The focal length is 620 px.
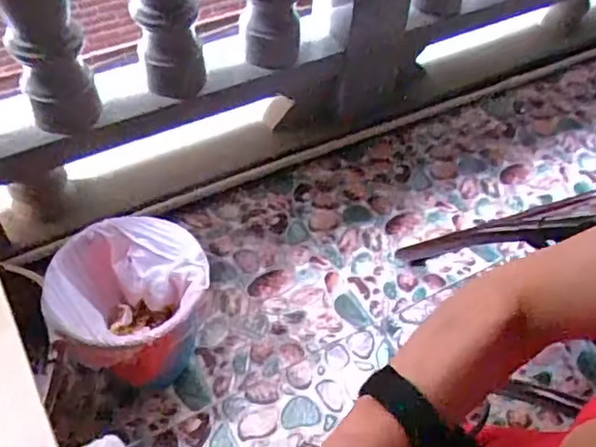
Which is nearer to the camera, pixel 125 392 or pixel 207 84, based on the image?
pixel 125 392

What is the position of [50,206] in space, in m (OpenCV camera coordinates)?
(-0.448, -0.030, 1.133)

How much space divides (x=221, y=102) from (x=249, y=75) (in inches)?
2.91

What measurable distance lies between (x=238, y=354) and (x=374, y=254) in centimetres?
32.0

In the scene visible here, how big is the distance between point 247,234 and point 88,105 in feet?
1.19

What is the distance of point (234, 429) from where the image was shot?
3.052 feet

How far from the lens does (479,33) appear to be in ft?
5.00

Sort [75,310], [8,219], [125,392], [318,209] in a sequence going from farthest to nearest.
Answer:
[318,209] > [8,219] > [125,392] > [75,310]

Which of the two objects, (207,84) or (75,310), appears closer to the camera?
(75,310)

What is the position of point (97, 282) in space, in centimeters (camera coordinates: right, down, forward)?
(-29.9, 8.8, 93.3)

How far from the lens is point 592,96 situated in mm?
1611

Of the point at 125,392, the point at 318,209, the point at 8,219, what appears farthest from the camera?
the point at 318,209

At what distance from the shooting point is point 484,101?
4.942ft

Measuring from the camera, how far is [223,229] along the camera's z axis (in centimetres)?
118.9

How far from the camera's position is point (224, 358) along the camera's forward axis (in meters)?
1.01

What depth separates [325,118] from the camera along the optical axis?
1.38 meters

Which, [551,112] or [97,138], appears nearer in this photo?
[97,138]

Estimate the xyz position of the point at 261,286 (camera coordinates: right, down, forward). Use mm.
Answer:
(-65, 114, 1115)

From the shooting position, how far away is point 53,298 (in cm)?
82.0

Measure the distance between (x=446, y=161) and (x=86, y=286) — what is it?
819mm

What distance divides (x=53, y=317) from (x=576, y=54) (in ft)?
5.01

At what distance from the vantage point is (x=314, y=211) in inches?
48.50

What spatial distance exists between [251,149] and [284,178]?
0.450 feet
